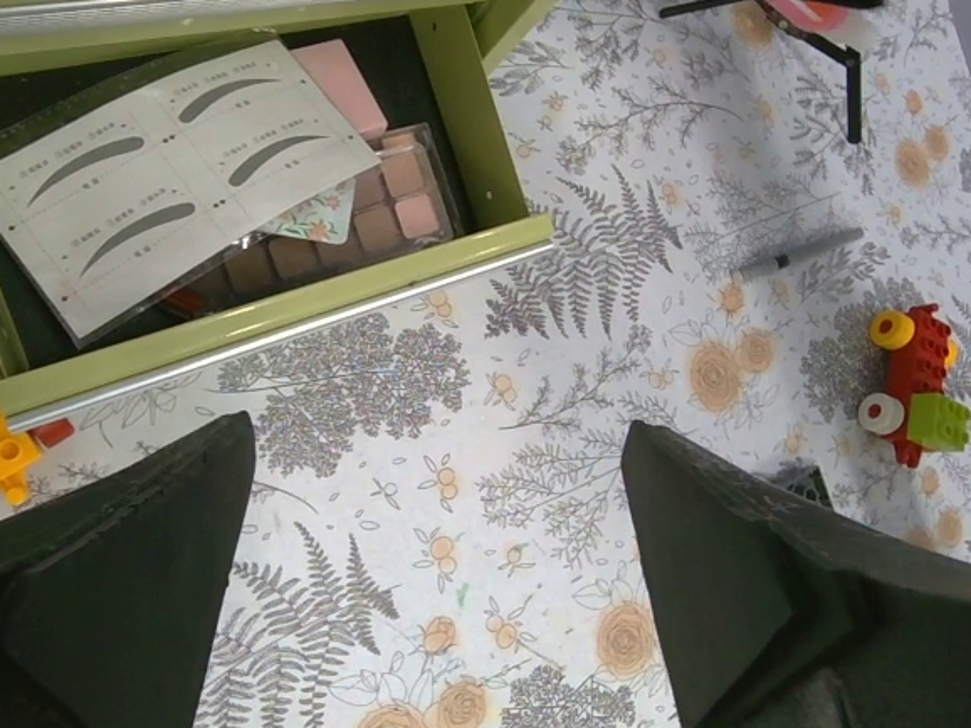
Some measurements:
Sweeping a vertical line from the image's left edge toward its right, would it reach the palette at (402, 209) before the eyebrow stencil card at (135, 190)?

no

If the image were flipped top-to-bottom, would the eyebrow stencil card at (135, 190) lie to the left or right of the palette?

left

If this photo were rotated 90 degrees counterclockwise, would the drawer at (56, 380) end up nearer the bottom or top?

bottom

